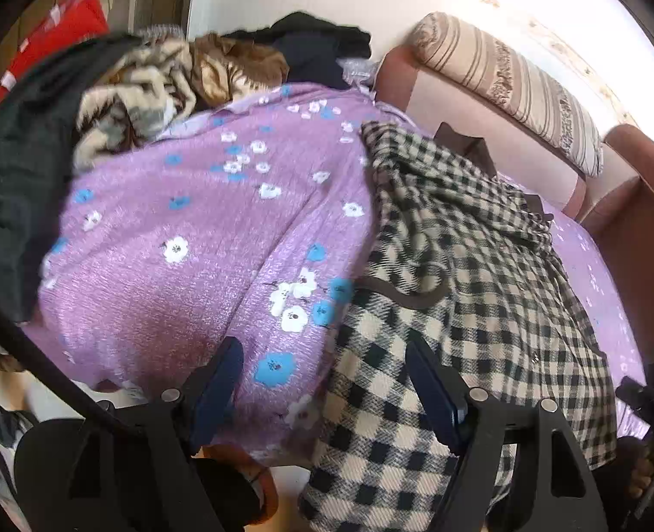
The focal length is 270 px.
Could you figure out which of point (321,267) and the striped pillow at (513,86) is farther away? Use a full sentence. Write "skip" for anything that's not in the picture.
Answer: Of point (321,267) and the striped pillow at (513,86), the more distant from the viewpoint is the striped pillow at (513,86).
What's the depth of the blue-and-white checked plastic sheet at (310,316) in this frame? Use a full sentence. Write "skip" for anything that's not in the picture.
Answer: skip
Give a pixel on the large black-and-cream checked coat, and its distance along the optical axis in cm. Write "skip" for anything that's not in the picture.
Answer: (470,284), 23.7 centimetres
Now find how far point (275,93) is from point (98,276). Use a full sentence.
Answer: The straight-line distance between point (98,276) and point (275,93) is 41.9 centimetres.
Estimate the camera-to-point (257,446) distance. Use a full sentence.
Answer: Point (257,446) appears at a camera distance of 15.1 centimetres.
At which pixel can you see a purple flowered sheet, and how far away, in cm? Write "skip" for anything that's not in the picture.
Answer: (190,241), 20.1 centimetres
